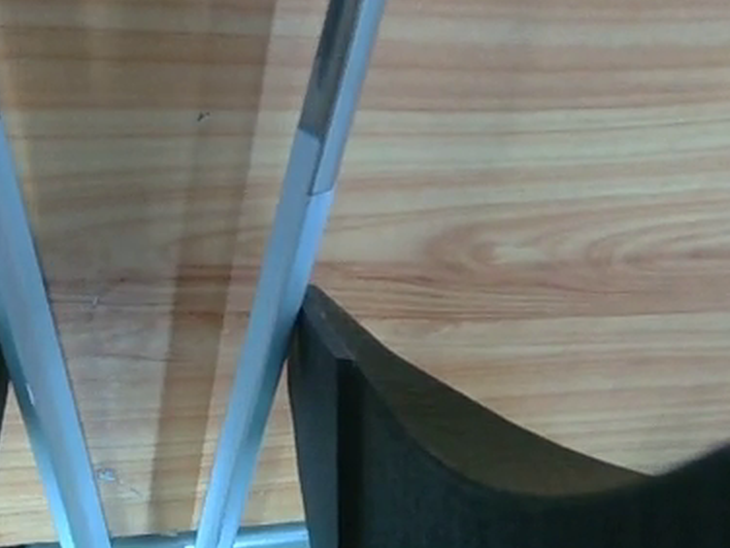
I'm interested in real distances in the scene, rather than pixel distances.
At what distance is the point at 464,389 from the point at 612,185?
0.055 meters

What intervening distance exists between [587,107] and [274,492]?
0.354ft

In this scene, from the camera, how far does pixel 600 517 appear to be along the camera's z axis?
0.158ft

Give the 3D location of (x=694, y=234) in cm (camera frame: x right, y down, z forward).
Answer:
(7.1, -1.0, 20.3)

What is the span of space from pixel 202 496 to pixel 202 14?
110mm

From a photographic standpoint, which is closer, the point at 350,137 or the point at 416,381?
the point at 416,381

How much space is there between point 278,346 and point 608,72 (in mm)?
83

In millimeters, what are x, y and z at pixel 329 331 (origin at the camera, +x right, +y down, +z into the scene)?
(-6, 8, 121)

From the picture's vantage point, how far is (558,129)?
17.3cm

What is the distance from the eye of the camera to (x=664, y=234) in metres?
0.200

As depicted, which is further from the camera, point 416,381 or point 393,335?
point 393,335

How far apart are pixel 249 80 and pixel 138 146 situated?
22mm

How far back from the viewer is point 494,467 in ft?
0.254

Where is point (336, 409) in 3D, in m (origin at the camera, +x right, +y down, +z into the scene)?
(-0.004, 0.016, 0.105)

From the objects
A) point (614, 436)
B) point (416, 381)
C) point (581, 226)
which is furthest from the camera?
point (614, 436)

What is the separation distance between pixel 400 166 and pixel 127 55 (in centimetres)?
5.8

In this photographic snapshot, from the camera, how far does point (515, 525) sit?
0.177 feet

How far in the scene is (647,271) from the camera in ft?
0.670

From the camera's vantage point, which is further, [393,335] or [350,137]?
[393,335]

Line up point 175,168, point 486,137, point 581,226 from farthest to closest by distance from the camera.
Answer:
point 581,226, point 486,137, point 175,168

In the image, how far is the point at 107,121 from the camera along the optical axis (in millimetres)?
134

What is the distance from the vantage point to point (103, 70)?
129 mm

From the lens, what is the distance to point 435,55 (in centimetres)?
15.3
